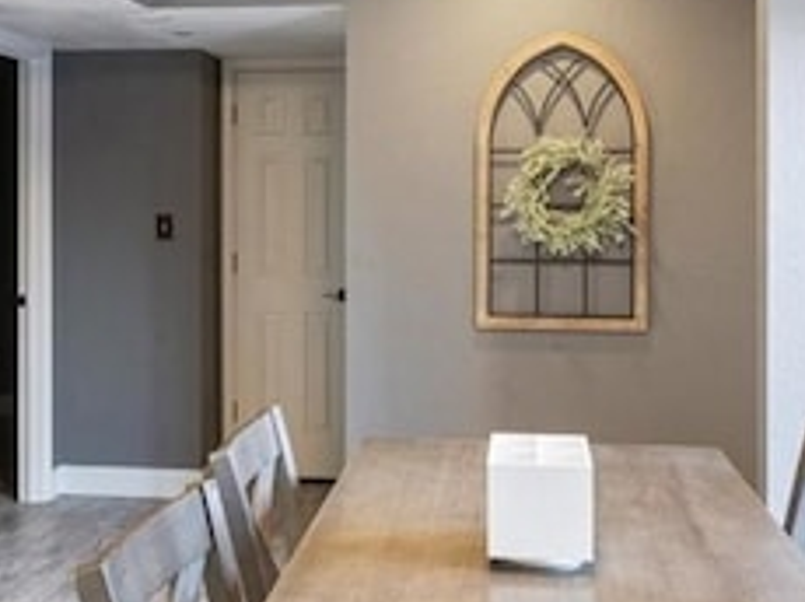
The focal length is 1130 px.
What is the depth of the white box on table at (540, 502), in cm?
175.7
